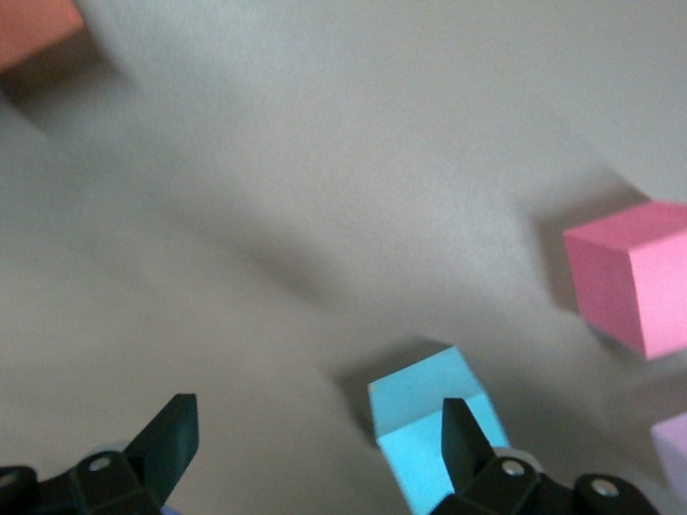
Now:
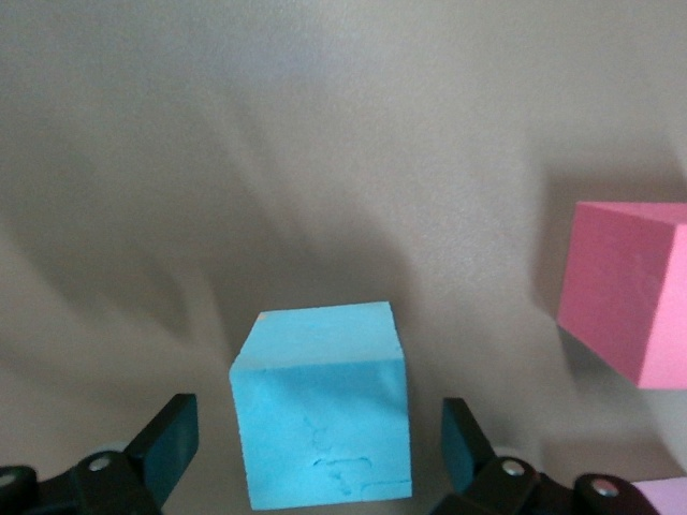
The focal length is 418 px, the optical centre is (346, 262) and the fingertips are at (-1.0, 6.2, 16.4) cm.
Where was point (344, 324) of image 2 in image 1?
[431, 378]
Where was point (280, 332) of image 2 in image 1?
[392, 396]
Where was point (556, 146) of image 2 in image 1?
[533, 199]
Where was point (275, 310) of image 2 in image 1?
[379, 379]
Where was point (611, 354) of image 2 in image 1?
[623, 340]
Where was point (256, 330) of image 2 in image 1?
[376, 400]
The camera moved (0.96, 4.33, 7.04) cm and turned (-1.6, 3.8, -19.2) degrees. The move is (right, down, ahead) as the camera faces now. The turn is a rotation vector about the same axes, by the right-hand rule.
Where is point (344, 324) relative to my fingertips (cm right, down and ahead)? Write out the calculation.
Match in image 1: (431, 378)
Lens distortion: small
Without the rotation = (431, 378) rotated by (1.6, -3.8, 19.2) degrees = (362, 381)
Parallax in y = 381 - 324 = 57 px
Pixels from centre = 381 - 262 = 119 px
Depth = (focal length * move down - pixels from centre * move ahead) / parallax = (418 * 4.33 - 119 * 7.04) / 57 = (1809.94 - 837.76) / 57 = 972.18 / 57 = 17.1 cm
Right of the camera = (x - centre x) * depth / focal length = (344 - 346) * 17.1 / 418 = -0.1 cm
Down from the camera = (y - centre y) * depth / focal length = (324 - 262) * 17.1 / 418 = 2.5 cm
Offset = (right, down, depth) - fingertips = (-0.1, 2.5, 17.1) - (-1.0, 6.2, 16.4) = (0.9, -3.7, 0.7) cm
Is that point where the fingertips would close? no
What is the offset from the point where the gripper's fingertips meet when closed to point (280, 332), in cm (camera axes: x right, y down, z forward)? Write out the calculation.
Match in image 1: (392, 396)
Lens distortion: small
Without the rotation = (392, 396) rotated by (1.6, -3.8, 19.2) degrees = (320, 386)
Parallax in y = 386 - 332 = 54 px
Pixels from centre = 386 - 262 = 124 px
Depth = (focal length * move down - pixels from centre * move ahead) / parallax = (418 * 4.33 - 124 * 7.04) / 54 = (1809.94 - 872.96) / 54 = 936.98 / 54 = 17.4 cm
Right of the camera = (x - centre x) * depth / focal length = (280 - 346) * 17.4 / 418 = -2.7 cm
Down from the camera = (y - centre y) * depth / focal length = (332 - 262) * 17.4 / 418 = 2.9 cm
Offset = (right, down, depth) - fingertips = (-2.7, 2.9, 17.4) - (-1.0, 6.2, 16.4) = (-1.7, -3.3, 1.0) cm
Is that point where the fingertips would close? no
